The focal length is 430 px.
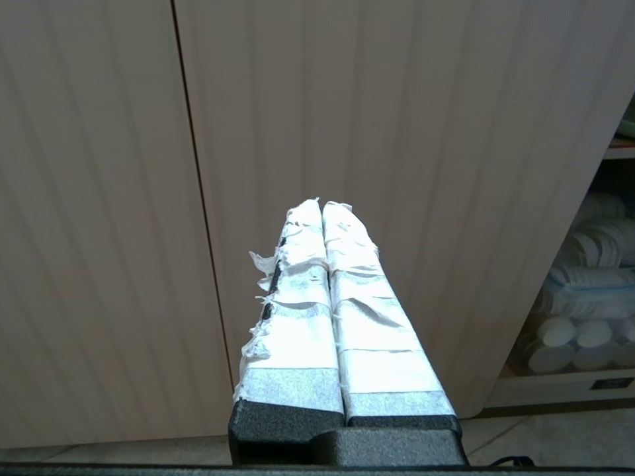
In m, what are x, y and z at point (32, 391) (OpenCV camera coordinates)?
(-0.423, 0.227, 0.601)

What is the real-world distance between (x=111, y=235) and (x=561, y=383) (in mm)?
776

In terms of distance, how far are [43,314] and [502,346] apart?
2.084ft

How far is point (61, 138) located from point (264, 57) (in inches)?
7.86

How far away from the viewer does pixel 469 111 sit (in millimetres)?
418

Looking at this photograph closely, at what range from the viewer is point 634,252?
2.711 ft

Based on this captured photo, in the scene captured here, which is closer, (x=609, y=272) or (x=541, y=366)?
(x=609, y=272)

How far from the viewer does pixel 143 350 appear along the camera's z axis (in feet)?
1.86

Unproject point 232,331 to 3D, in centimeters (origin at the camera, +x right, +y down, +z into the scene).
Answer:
(-11.4, 12.4, 56.4)

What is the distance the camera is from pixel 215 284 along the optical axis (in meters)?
0.51

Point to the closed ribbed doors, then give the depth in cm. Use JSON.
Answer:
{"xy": [60, 199], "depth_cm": 41.4}

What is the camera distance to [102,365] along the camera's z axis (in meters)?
0.58

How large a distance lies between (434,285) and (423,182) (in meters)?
0.16

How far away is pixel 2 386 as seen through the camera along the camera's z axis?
1.933ft

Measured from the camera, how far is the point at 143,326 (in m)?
0.54

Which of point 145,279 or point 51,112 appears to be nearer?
point 51,112

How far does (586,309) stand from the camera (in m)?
0.72
